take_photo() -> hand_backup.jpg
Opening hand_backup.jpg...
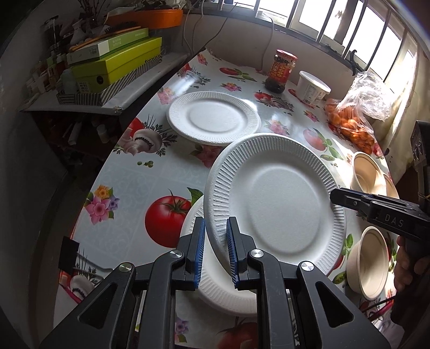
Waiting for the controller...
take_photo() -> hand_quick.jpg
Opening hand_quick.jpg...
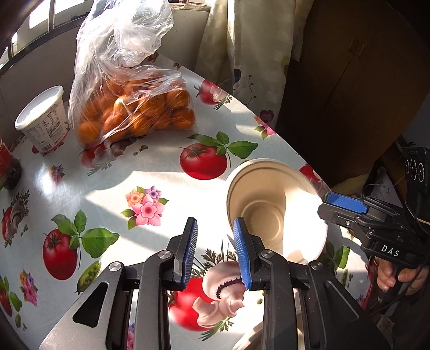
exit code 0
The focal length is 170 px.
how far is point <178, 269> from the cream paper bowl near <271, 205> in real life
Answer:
6.6 inches
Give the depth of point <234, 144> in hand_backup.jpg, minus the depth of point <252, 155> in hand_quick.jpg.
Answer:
-3.9 inches
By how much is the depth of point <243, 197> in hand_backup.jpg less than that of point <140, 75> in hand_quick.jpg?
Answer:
2.3 inches
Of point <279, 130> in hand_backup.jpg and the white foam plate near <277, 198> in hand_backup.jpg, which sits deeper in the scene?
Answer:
point <279, 130> in hand_backup.jpg
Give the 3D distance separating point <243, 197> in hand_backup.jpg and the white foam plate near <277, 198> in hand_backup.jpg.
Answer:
1.5 inches
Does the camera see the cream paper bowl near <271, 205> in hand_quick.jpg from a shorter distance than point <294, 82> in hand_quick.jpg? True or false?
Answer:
true
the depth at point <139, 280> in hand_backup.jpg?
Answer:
2.5 inches
